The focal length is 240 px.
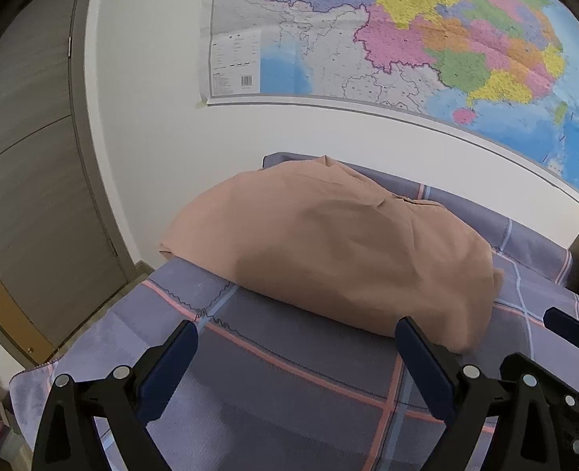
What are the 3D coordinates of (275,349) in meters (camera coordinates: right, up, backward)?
(-0.010, -0.079, -0.157)

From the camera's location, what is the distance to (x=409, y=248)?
198 mm

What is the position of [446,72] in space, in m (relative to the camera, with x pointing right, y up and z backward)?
(0.236, 0.254, -0.251)

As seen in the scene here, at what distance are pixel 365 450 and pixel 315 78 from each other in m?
0.49

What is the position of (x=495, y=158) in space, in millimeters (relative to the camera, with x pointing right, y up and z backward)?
(327, 130, -271)

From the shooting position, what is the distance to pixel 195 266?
226 mm

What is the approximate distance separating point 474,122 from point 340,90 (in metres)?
0.23

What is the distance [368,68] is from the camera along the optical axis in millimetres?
315

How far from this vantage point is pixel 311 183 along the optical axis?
0.928ft

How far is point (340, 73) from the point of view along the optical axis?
1.123 feet

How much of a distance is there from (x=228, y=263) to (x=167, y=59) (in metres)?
0.65

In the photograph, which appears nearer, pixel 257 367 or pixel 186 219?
pixel 257 367

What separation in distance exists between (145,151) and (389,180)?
766 mm

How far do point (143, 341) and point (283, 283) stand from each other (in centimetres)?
12.4

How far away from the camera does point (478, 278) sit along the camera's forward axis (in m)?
0.17

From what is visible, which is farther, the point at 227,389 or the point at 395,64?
the point at 395,64

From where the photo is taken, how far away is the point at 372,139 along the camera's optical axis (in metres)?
0.37

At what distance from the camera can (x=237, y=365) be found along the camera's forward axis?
0.14 m

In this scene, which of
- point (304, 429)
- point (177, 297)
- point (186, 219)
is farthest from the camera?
point (186, 219)

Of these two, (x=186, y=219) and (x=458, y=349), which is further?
(x=186, y=219)

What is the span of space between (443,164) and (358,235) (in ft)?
0.82

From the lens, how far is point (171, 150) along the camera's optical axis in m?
0.64

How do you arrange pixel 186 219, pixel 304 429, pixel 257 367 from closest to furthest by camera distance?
pixel 304 429 < pixel 257 367 < pixel 186 219
